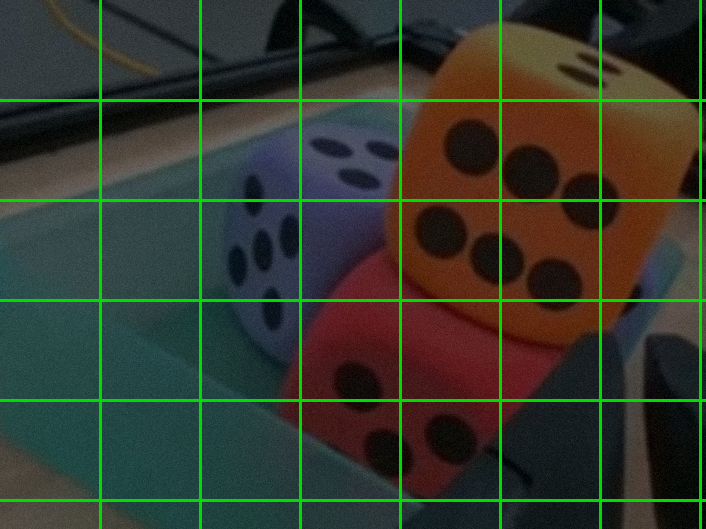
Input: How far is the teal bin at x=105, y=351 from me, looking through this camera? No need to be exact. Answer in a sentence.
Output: The camera is 0.27 metres from the teal bin at x=105, y=351.
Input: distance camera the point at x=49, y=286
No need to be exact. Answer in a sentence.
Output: The point at x=49, y=286 sits about 0.28 metres away.
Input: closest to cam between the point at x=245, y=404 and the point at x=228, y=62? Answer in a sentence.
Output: The point at x=245, y=404 is nearer.
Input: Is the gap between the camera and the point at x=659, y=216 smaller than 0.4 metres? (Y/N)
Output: Y
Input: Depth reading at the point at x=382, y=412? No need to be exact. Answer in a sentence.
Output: I'd estimate 0.27 metres.
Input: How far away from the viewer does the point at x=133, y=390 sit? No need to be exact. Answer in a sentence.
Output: It's roughly 0.27 metres from the lens.
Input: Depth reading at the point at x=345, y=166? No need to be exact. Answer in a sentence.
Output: That's 0.34 metres.
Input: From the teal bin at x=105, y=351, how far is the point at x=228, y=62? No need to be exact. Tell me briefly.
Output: roughly 0.37 metres
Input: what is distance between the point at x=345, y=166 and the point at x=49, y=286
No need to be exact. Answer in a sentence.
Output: It's about 0.11 metres.
